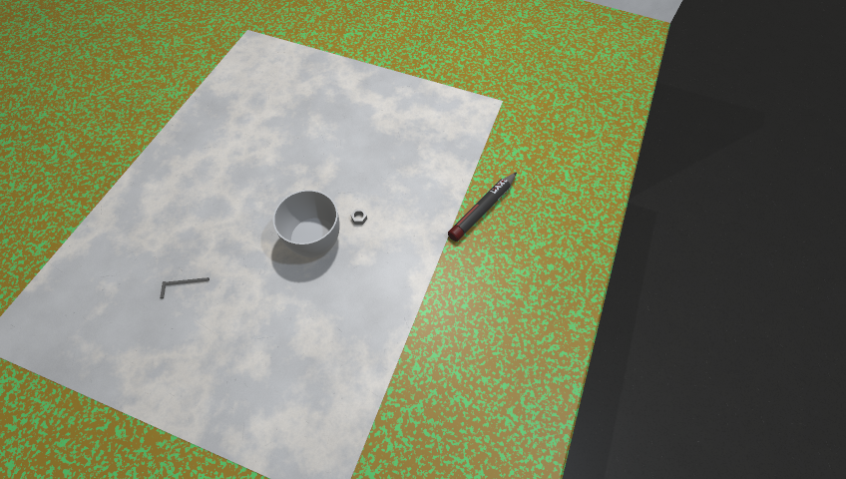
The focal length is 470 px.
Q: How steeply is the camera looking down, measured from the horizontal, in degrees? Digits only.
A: 61
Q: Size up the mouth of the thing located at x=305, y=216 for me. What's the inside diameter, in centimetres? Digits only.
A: 5.0
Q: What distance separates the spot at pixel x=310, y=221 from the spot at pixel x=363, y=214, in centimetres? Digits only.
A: 4.8
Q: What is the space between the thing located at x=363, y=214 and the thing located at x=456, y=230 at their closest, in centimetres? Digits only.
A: 7.5
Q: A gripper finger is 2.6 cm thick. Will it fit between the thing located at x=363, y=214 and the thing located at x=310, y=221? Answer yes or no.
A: no
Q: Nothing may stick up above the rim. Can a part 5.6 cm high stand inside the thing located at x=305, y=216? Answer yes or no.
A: no
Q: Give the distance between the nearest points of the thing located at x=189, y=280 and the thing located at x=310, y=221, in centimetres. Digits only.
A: 7.1
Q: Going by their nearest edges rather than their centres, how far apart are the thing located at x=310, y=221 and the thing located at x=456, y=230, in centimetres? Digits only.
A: 9.6
